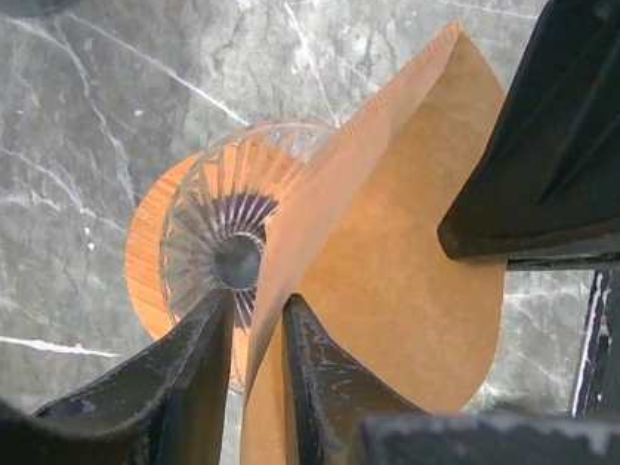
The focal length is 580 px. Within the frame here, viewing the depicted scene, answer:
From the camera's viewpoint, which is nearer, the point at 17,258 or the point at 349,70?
the point at 17,258

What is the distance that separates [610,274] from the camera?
444 mm

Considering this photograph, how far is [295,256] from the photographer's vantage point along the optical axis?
159 mm

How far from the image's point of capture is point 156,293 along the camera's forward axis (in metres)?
0.242

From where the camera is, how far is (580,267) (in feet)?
0.485

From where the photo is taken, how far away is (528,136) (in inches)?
5.87

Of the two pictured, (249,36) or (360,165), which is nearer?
(360,165)

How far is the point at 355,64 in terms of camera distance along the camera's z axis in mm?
404

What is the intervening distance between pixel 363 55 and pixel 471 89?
24.2 cm

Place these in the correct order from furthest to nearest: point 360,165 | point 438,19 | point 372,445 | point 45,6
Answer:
1. point 438,19
2. point 45,6
3. point 360,165
4. point 372,445

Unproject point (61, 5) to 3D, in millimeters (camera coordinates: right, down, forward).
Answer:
(-161, -147, 366)

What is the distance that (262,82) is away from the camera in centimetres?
39.3

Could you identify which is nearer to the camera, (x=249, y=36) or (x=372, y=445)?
(x=372, y=445)

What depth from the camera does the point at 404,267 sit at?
176 mm

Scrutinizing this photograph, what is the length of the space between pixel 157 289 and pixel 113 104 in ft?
0.602

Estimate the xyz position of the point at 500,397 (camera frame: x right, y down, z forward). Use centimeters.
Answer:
(14.0, 12.1, 43.2)

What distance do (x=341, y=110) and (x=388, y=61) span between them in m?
0.049

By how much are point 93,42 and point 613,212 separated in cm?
34.3

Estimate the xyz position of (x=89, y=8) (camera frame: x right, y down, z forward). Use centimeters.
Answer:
(-14.4, -14.7, 37.1)

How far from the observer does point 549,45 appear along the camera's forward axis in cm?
13.7

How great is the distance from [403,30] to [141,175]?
0.681 feet

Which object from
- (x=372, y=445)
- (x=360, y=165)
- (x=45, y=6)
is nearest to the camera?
(x=372, y=445)

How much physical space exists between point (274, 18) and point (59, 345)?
0.262m
